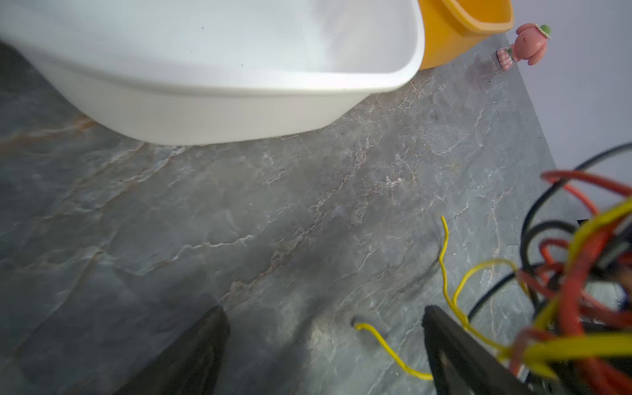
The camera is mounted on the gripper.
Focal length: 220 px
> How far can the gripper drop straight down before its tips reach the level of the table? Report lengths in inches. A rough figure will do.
1 inch
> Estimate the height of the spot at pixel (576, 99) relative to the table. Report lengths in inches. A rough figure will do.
2 inches
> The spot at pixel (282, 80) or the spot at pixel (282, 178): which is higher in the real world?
the spot at pixel (282, 80)
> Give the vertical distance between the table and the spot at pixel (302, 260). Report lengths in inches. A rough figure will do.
0 inches
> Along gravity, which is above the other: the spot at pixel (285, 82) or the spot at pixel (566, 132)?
the spot at pixel (285, 82)
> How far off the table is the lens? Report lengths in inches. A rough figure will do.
5 inches
